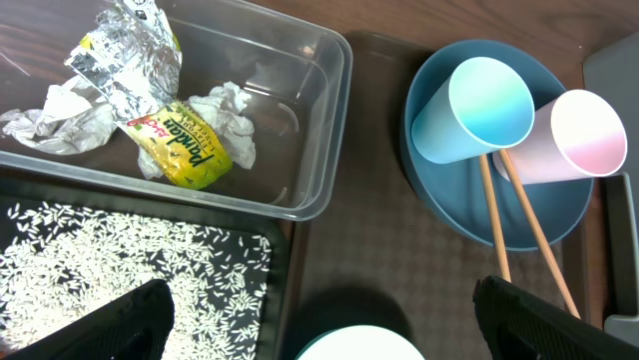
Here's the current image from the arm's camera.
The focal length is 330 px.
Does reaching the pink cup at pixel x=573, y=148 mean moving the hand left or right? Right.
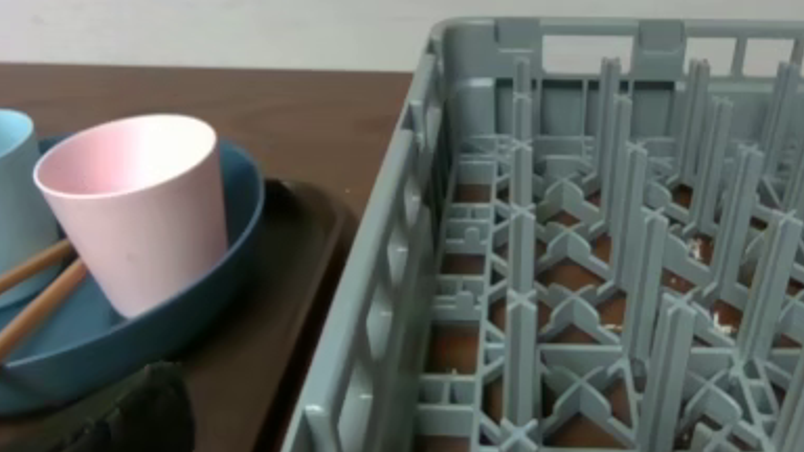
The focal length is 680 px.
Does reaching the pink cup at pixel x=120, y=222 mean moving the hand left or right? Left.
